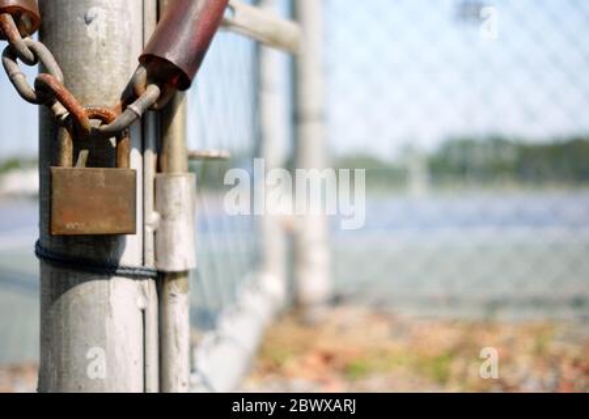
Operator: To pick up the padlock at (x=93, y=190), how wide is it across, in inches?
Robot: Around 1.9 in
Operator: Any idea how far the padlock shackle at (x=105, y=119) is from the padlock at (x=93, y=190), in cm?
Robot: Around 4.3 cm
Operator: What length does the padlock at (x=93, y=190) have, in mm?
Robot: Around 73 mm
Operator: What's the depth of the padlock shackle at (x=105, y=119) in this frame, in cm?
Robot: Around 51.3 cm
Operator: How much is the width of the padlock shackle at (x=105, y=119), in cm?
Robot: Around 4.3 cm
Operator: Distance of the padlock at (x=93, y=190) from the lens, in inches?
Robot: Around 19.8 in
